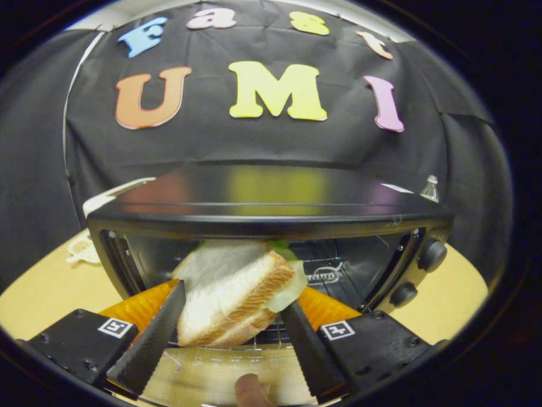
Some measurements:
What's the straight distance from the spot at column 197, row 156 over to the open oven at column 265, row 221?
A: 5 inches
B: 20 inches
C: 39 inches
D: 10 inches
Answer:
B
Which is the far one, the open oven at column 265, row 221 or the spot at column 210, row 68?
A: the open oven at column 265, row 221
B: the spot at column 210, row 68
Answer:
B
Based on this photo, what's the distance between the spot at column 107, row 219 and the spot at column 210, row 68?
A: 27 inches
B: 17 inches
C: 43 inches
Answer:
A
